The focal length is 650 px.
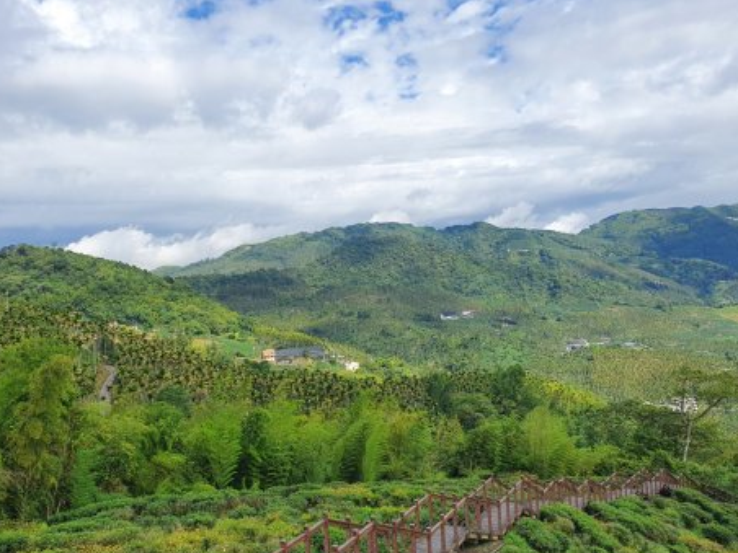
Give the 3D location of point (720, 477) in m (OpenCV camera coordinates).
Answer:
(20.40, 11.74, 39.17)

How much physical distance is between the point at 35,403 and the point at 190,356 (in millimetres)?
53450

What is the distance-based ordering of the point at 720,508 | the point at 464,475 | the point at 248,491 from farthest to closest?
the point at 464,475, the point at 720,508, the point at 248,491

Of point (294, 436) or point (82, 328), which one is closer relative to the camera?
point (294, 436)

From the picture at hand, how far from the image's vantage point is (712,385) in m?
49.9

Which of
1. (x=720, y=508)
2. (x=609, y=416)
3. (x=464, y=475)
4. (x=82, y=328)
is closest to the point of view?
(x=720, y=508)

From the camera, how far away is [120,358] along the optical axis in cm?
7323

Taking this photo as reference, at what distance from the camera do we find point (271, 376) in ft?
240

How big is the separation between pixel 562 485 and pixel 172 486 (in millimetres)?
16698

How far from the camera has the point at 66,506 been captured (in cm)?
2611

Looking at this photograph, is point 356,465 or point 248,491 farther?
point 356,465

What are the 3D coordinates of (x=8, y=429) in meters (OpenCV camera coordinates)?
(-14.04, 6.00, 24.37)

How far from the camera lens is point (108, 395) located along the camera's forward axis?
199ft

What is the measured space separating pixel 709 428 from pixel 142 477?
44.6 metres

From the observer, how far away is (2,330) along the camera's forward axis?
59238mm

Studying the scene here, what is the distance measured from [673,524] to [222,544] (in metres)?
19.5

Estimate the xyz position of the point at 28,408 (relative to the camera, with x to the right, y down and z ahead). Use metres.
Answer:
(-12.82, 5.00, 23.59)

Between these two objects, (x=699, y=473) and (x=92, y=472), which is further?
(x=699, y=473)

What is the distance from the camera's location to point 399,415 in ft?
143

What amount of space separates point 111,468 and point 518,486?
18.5 metres

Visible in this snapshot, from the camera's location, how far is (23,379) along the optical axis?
2543 centimetres

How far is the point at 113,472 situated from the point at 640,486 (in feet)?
80.2

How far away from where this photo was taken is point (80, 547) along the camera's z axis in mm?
16145
